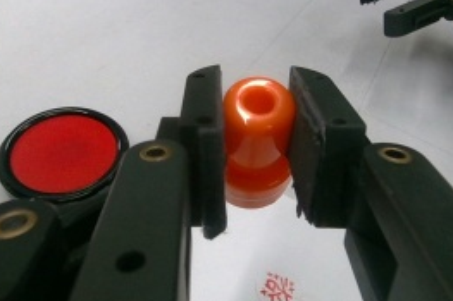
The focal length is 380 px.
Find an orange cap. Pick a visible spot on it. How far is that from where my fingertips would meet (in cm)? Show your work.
Where the fingertips would meet: at (245, 118), depth ≈ 10.8 cm
Orange cap: at (257, 100), depth ≈ 10.1 cm
Ahead = object depth − fingertip depth = 10.1 − 10.8 = -0.7 cm
Right of the fingertips ≈ 0.3 cm
Down from the fingertips ≈ -0.4 cm
Distance = √(ahead² + right² + down²) = √((-0.7)² + 0.3² + (-0.4)²) = 0.9 cm
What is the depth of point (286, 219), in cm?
21.3
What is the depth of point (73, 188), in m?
0.191
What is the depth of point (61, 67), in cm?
26.7
